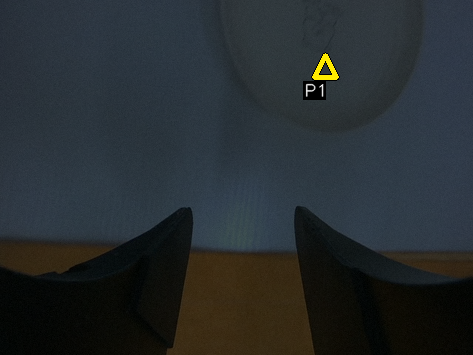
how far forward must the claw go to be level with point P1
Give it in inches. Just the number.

6.8

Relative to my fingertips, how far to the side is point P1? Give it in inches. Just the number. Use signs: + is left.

-3.0

